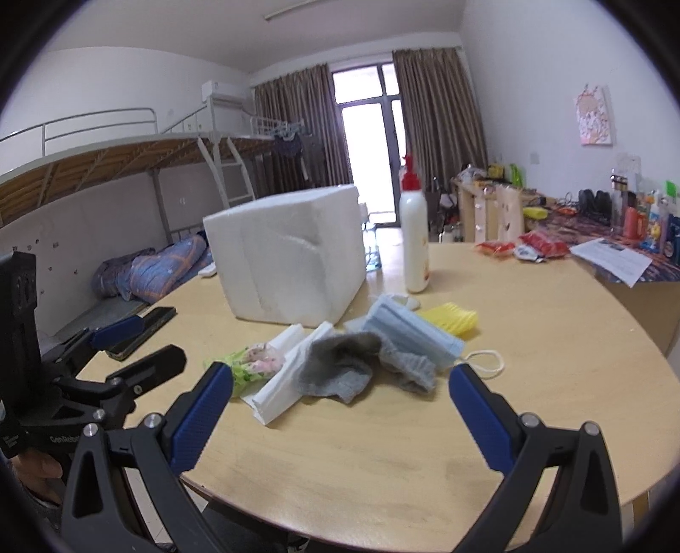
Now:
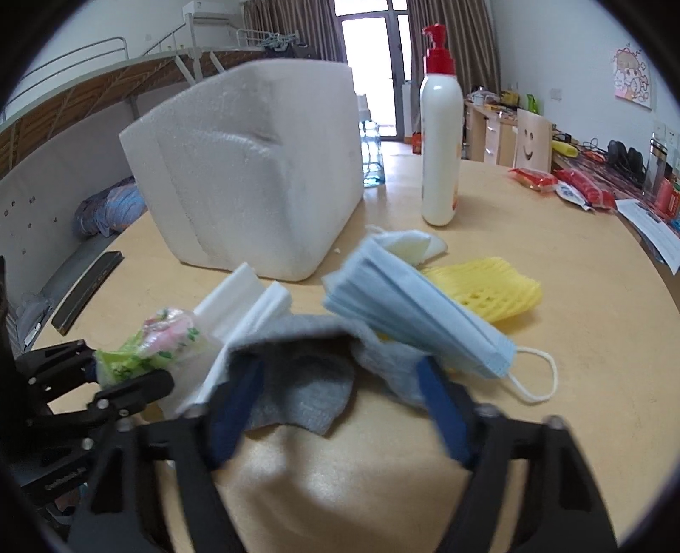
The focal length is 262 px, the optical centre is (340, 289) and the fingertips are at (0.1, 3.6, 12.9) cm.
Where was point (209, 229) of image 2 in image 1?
[269, 294]
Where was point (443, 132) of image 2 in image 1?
[414, 229]
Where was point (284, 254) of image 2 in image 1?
[321, 311]
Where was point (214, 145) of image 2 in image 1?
[282, 242]
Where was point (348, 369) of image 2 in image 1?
[368, 371]
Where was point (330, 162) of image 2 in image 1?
[346, 254]
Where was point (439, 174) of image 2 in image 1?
[413, 259]
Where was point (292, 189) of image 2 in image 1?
[326, 271]
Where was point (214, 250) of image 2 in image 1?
[271, 308]
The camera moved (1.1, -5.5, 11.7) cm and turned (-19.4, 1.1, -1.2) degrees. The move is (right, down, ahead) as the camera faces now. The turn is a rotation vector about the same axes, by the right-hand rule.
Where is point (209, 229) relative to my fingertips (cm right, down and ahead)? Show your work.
Same point in image 1: (269, 294)
Lens distortion: too large to triangulate
Depth ≈ 18.9 cm
Right of the camera ≈ -10.7 cm
Down from the camera ≈ -4.9 cm
From the fingertips = (right, down, depth) - fingertips = (-10.7, -4.9, 18.9) - (0.1, 3.6, 12.9) = (-10.8, -8.5, 6.0) cm
Is that point where the fingertips would close? no
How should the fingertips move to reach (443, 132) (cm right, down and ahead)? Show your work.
Same point in image 1: (414, 229)
Lens distortion: too large to triangulate
Depth ≈ 17.3 cm
Right of the camera ≈ 8.4 cm
Down from the camera ≈ -12.9 cm
From the fingertips = (right, down, depth) - fingertips = (8.4, -12.9, 17.3) - (0.1, 3.6, 12.9) = (8.3, -16.5, 4.4) cm
Is that point where the fingertips would close? no
